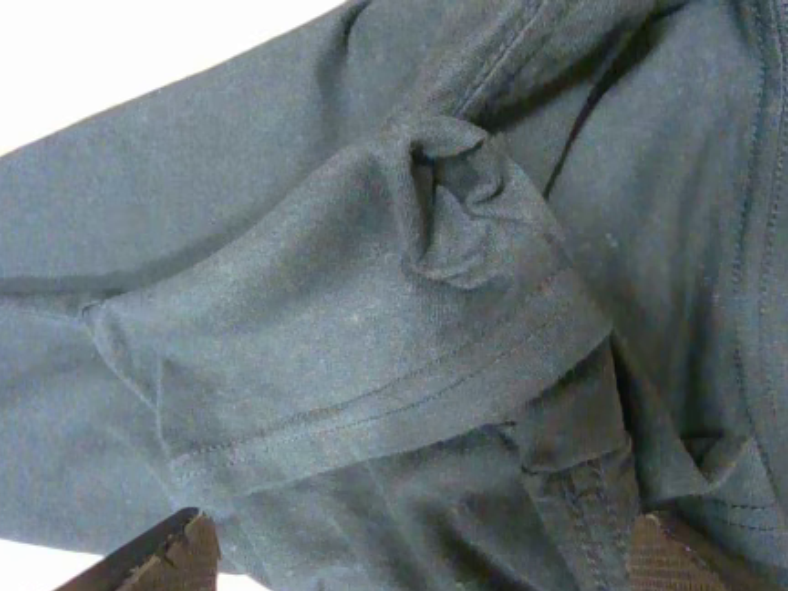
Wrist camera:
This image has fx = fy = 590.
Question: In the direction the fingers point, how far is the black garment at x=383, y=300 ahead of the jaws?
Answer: About 9.9 cm along the axis.

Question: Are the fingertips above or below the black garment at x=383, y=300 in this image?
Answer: The fingertips appear below the black garment at x=383, y=300 in the image.

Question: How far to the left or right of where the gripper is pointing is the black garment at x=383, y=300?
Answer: 1.2 cm to the left to line up with the black garment at x=383, y=300.

